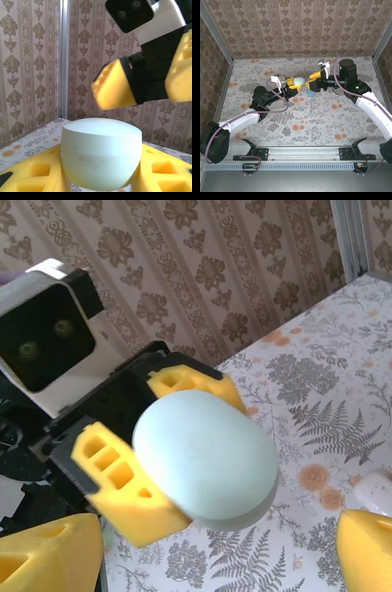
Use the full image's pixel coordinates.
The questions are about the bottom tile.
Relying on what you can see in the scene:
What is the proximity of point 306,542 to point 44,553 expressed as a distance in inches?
15.66

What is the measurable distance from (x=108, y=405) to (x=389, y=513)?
34.0cm

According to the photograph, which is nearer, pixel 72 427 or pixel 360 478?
pixel 72 427

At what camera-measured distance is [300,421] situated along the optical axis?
0.54 m

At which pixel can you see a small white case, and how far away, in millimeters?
[383,494], 382 millimeters

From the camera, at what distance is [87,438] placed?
160 mm

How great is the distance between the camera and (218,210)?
2.185 ft

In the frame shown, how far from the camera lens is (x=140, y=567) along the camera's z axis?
48.6cm

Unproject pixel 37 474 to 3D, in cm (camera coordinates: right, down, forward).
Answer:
(-13.5, 6.7, 30.3)

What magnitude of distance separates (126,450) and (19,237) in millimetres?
596

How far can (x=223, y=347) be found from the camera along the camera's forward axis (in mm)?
822

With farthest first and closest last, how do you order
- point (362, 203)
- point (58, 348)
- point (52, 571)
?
1. point (362, 203)
2. point (58, 348)
3. point (52, 571)

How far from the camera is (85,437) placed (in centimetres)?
16.1

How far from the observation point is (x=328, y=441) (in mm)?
491

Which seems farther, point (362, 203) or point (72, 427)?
point (362, 203)

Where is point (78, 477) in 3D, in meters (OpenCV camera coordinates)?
(-0.048, 0.033, 0.145)

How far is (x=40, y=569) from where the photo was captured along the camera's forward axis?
0.217ft

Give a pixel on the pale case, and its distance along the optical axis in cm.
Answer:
(205, 457), 12.1 cm

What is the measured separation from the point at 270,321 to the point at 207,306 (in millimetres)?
168
